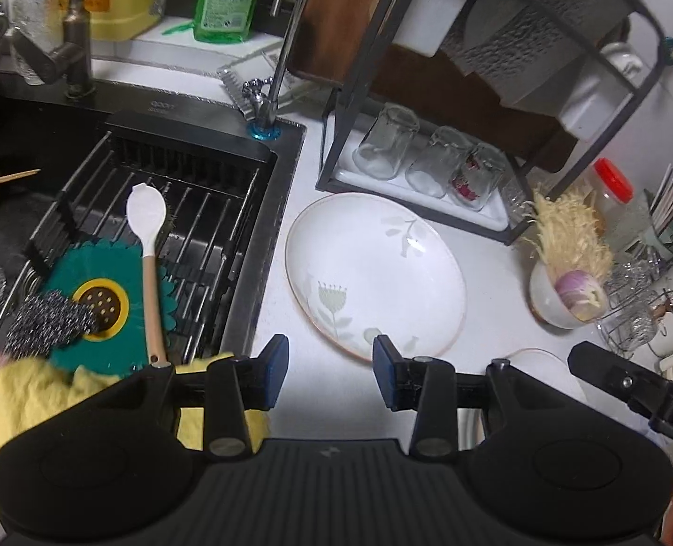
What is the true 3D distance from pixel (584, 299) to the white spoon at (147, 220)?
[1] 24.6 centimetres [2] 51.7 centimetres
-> 2
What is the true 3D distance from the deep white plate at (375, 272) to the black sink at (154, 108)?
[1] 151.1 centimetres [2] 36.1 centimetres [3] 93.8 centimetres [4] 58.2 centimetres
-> 2
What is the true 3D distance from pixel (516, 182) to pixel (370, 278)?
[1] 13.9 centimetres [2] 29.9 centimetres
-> 2
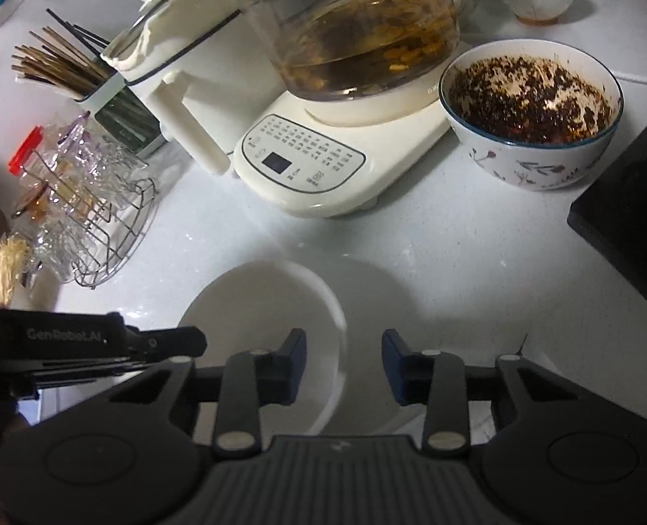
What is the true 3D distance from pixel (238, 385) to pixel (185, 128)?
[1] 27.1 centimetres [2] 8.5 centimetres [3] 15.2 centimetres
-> 1
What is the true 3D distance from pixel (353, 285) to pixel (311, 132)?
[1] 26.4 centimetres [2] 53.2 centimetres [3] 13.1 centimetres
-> 3
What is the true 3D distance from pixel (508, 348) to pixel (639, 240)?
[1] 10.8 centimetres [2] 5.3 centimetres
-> 1
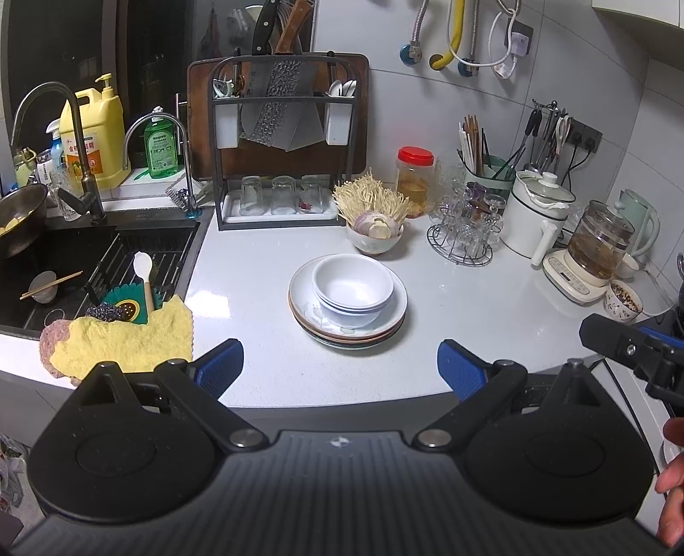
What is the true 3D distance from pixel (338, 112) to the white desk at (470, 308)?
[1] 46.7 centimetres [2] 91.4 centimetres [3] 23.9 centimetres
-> 1
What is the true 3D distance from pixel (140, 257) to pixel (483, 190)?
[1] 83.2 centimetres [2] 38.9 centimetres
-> 1
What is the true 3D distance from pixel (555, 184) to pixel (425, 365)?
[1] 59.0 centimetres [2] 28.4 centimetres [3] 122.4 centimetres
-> 1
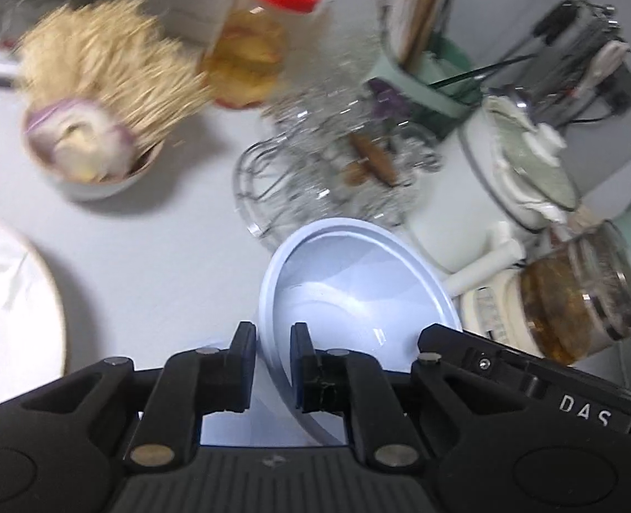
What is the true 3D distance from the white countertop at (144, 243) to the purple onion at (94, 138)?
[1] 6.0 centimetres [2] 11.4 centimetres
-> 2
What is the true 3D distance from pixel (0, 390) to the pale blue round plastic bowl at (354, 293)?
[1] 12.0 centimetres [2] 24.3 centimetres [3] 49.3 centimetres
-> 2
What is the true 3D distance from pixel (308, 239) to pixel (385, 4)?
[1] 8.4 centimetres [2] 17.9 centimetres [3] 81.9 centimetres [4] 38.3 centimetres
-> 4
